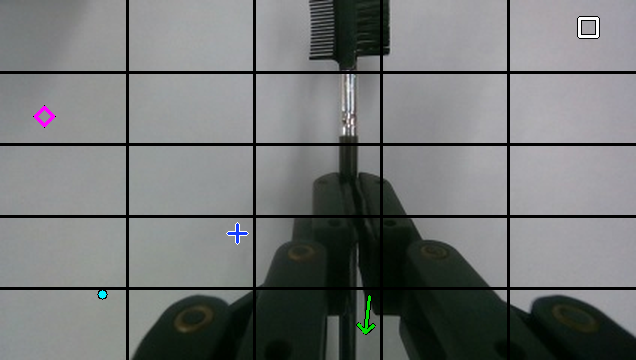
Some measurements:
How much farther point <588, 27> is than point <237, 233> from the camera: 0.02 m.
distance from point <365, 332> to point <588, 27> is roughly 0.16 m
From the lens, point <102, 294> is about 0.11 m away.
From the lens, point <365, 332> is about 0.11 m away.
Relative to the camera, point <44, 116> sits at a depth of 0.11 m.
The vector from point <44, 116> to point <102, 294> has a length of 0.06 m.
